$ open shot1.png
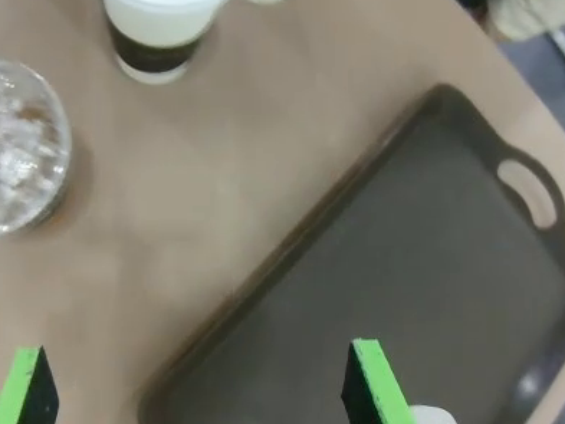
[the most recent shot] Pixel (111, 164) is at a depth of 38 centimetres.
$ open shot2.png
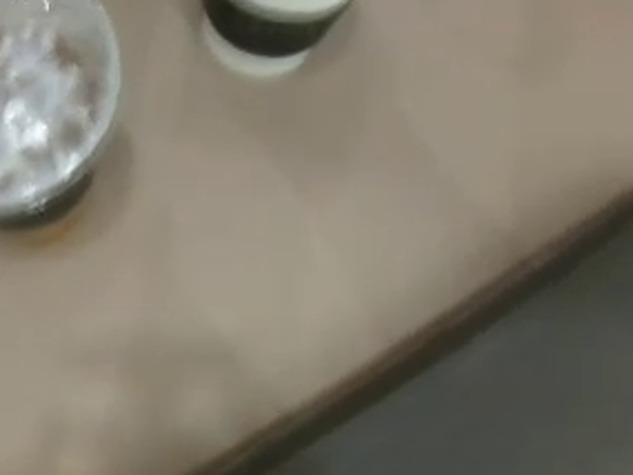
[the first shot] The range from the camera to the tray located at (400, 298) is 43 centimetres.
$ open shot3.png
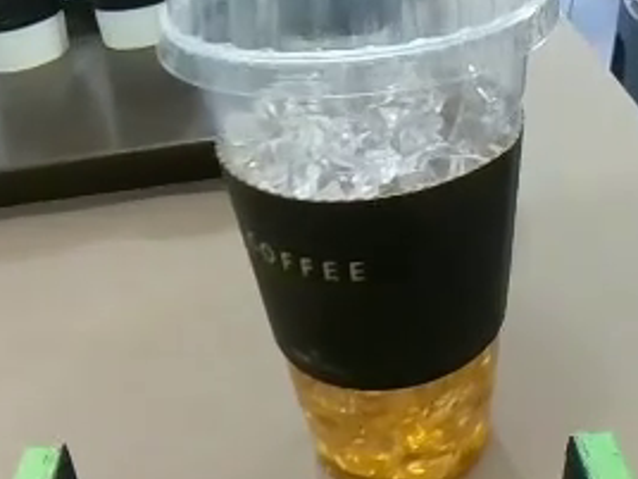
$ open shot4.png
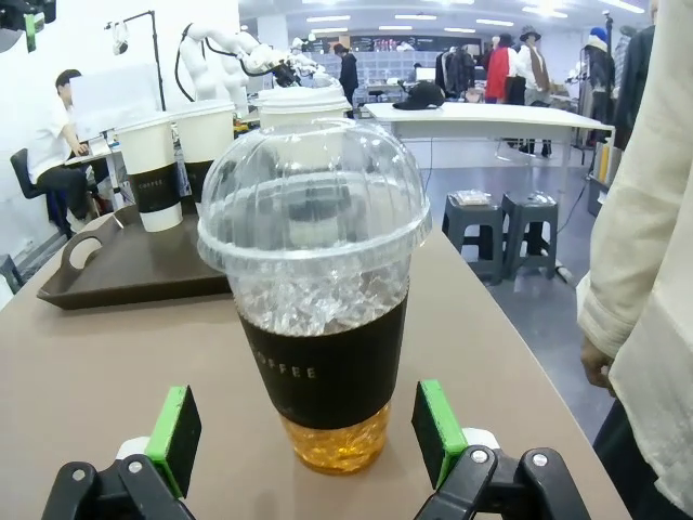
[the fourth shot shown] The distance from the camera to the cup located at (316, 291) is 13 centimetres.
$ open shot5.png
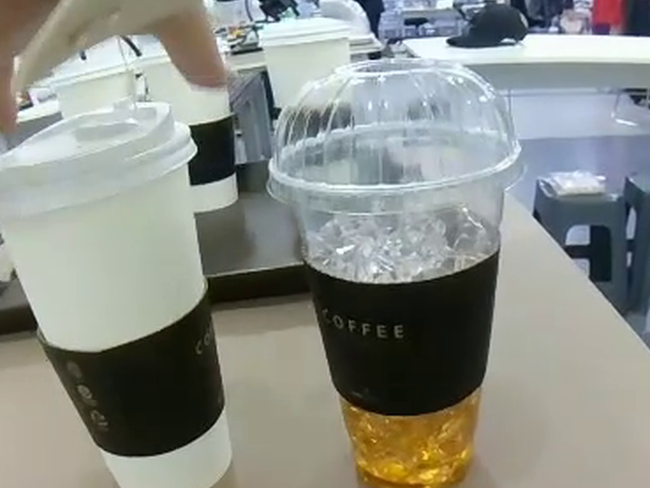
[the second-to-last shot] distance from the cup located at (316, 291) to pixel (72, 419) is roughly 25 centimetres
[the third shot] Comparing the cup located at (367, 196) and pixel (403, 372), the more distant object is pixel (403, 372).
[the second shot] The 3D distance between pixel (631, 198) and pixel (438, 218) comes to 11 centimetres.
